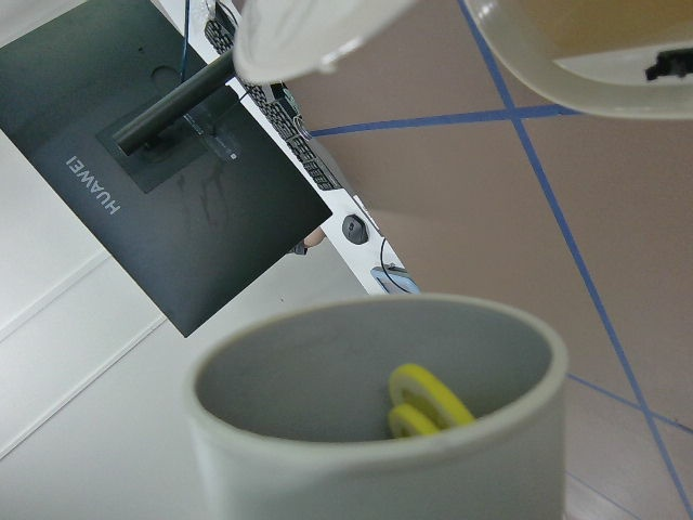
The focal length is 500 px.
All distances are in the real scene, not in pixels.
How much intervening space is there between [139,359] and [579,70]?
2.709 metres

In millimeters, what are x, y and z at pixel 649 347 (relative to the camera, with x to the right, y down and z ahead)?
(293, 87, 486)

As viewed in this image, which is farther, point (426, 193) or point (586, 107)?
point (426, 193)

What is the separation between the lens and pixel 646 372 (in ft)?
1.705

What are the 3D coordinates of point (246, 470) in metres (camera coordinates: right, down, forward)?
(-0.017, 0.035, 0.084)

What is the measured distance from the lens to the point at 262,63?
9.9cm

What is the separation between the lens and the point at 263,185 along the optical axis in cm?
83.1

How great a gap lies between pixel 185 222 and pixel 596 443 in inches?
28.38

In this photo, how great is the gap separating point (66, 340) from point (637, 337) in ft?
8.277

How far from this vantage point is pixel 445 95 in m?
0.459

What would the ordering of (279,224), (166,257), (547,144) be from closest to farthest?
(547,144)
(166,257)
(279,224)

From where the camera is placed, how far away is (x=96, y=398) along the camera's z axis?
2491mm

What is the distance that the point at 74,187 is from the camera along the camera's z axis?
30.01 inches

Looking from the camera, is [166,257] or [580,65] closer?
[580,65]

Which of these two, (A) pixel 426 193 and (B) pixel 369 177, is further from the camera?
(B) pixel 369 177

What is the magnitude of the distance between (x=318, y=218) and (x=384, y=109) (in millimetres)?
325

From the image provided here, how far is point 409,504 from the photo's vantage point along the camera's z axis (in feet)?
0.262

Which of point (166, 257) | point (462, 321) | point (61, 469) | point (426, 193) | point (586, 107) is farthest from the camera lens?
point (61, 469)

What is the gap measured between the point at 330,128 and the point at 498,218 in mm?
287

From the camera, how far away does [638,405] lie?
1.911 feet

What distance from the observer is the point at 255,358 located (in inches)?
5.39

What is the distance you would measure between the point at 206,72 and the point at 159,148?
0.147 meters

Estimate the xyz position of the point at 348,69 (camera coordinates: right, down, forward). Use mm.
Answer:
(0, -210, 559)
